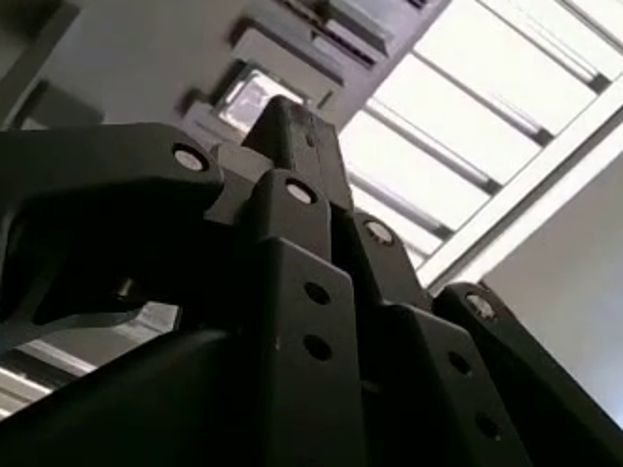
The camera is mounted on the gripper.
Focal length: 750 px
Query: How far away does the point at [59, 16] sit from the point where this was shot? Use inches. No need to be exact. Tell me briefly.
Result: Measured from the camera, the point at [59, 16] is 13 inches away.
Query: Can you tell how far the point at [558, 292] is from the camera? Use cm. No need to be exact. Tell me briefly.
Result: The camera sees the point at [558, 292] at a depth of 131 centimeters.
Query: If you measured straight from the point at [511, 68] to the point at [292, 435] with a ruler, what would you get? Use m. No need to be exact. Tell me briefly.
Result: The real-world distance between the point at [511, 68] and the point at [292, 435] is approximately 0.34 meters.
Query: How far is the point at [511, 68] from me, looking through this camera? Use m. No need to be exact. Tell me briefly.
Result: Looking through the camera, the point at [511, 68] is about 0.38 meters away.
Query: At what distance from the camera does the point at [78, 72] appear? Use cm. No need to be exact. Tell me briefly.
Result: The range from the camera to the point at [78, 72] is 36 centimeters.
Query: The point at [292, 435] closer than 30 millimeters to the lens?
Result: no
